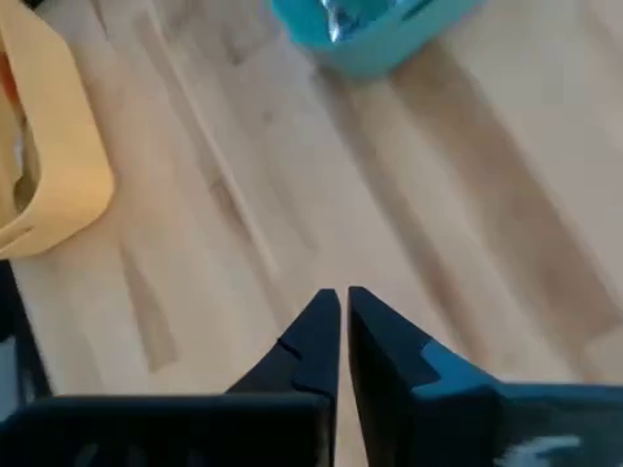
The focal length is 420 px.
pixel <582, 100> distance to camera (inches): 9.4
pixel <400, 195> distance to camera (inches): 10.5
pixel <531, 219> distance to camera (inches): 9.5
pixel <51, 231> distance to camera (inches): 12.3
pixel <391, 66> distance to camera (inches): 10.3
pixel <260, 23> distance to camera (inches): 12.1
